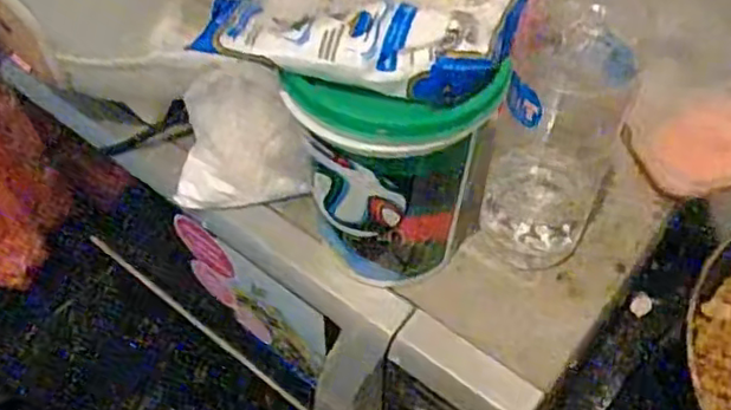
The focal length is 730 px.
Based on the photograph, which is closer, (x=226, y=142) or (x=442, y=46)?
(x=442, y=46)

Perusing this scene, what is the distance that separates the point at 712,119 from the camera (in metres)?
0.51

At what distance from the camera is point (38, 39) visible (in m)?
0.43

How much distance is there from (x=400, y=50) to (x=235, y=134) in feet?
0.56

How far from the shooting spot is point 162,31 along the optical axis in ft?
1.40

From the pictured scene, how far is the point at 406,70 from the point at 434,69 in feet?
0.04

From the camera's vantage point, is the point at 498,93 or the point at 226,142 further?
the point at 226,142

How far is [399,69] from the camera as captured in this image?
308 millimetres

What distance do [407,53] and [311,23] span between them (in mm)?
44

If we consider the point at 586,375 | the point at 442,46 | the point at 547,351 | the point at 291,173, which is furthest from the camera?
the point at 586,375

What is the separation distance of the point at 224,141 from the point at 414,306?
154 mm

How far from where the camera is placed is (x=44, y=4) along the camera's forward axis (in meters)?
0.41

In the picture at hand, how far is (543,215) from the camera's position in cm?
45.5

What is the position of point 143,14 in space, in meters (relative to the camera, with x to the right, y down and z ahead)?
(-0.129, -0.111, 0.420)

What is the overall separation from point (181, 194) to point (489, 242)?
0.653 ft

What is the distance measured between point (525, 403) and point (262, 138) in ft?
0.71

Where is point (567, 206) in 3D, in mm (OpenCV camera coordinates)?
(126, 1, 456)

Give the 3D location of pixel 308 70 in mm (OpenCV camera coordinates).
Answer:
(-25, -58, 312)

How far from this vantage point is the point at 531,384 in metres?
0.41

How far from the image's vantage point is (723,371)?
20.03 inches

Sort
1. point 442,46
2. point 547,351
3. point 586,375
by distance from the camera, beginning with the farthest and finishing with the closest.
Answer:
point 586,375
point 547,351
point 442,46

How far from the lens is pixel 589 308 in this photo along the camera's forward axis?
0.43m

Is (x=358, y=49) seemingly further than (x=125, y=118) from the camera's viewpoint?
No
